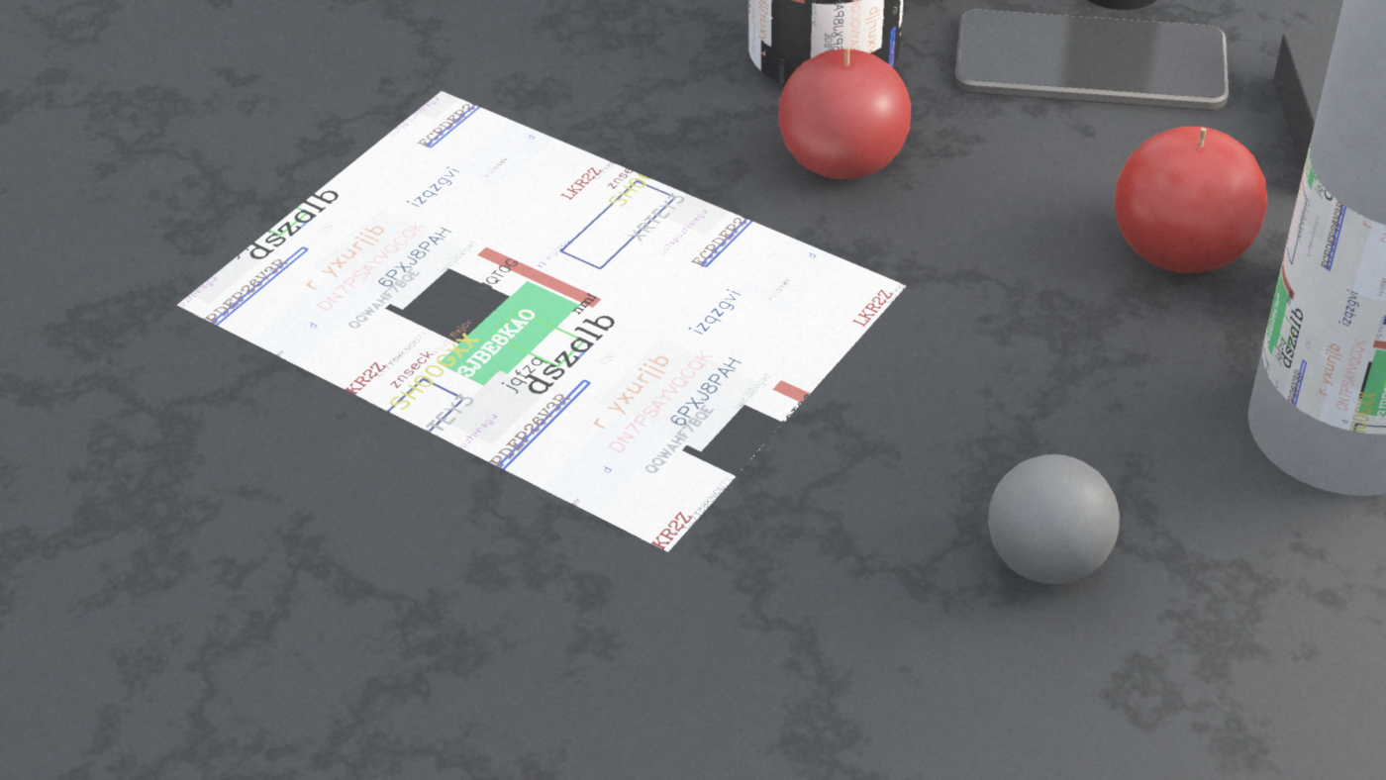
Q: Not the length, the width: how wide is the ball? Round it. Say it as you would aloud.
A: five centimetres
